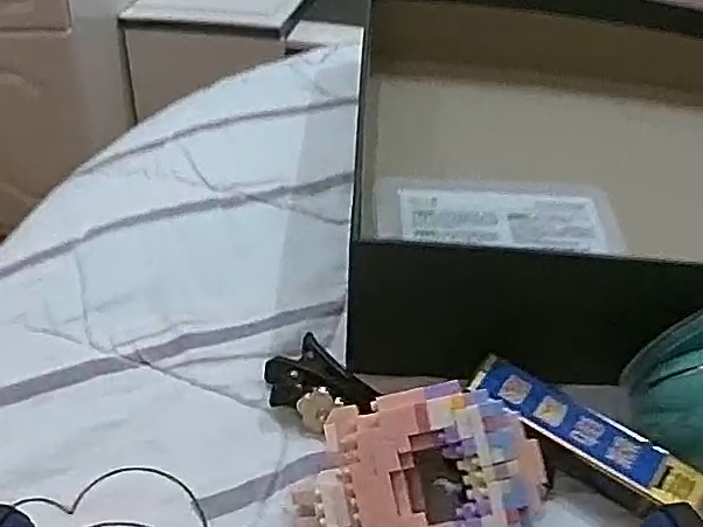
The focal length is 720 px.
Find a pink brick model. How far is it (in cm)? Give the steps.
Pixel: (436, 479)
Edges: (297, 517), (541, 462)
Span in pixels = √((541 − 297)² + (517 − 462)²) = 250 px
Real span ≈ 6.6 cm
Distance from the camera = focal length × real span ÷ span in pixels = 720 × 6.6 ÷ 250 = 19.0 cm
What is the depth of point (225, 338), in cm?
24.0
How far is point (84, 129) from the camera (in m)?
1.151
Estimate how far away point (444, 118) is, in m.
0.346
